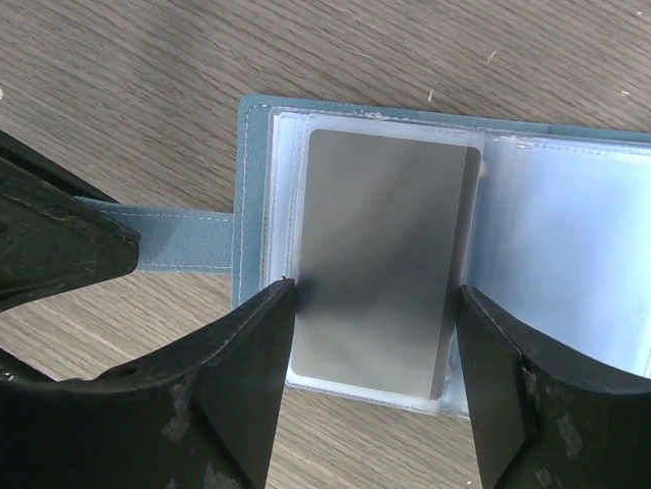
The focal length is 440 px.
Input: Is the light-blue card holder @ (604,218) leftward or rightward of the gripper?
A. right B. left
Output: A
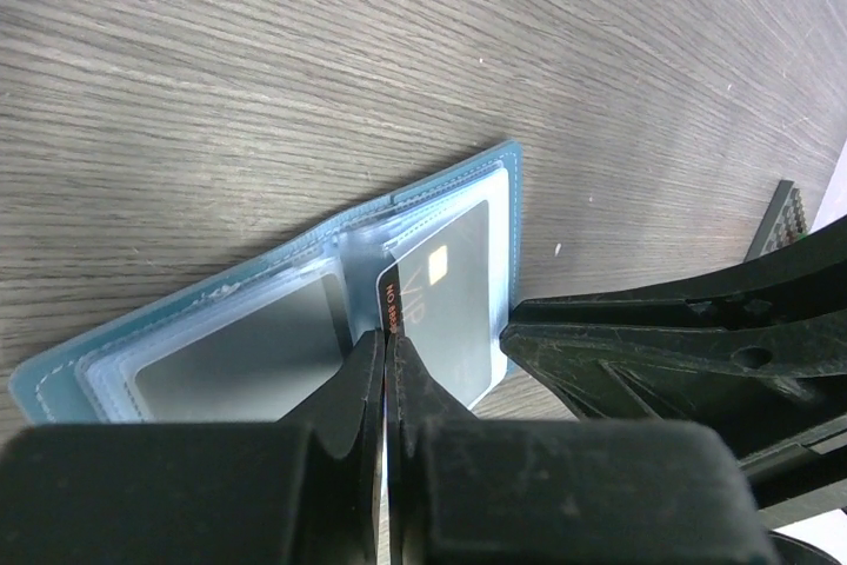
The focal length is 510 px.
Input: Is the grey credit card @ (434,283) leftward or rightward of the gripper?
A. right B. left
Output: A
